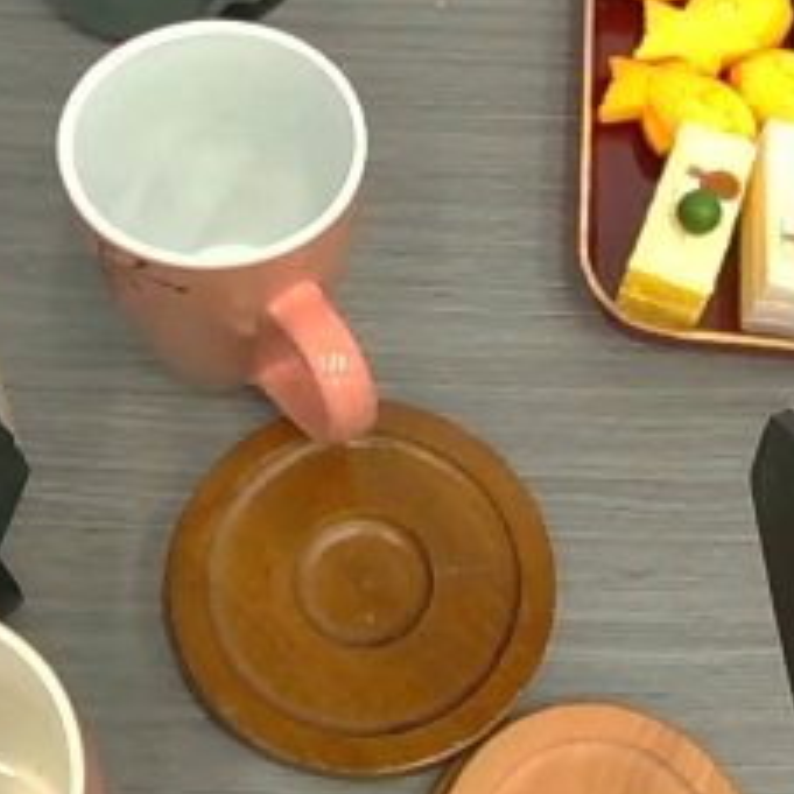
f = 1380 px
To slide the pink mug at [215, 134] toward the centre of the photo, which side of it should I push, right or left?
left

After a horizontal flip of this frame, like a selfie preview, where would the pink mug appear: left or right?
right

